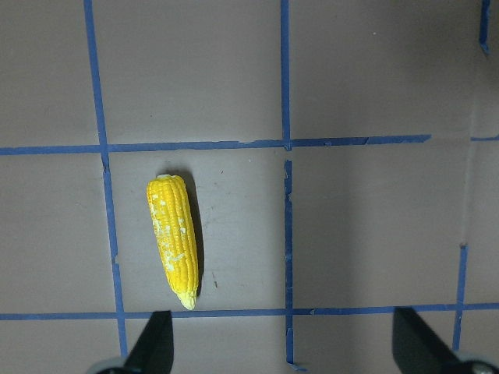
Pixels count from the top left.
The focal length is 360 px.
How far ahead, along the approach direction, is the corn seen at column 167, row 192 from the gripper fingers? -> The forward offset of the corn seen at column 167, row 192 from the gripper's fingertips along the gripper's pointing direction is 27.7 cm.
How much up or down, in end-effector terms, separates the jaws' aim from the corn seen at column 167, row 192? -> Measured in the wrist cam image, the corn seen at column 167, row 192's vertical distance from the end effector's aim line is 2.1 cm up.
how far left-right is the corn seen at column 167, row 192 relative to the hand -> The sideways correction needed to align the end effector with the corn seen at column 167, row 192 is 11.6 cm left.
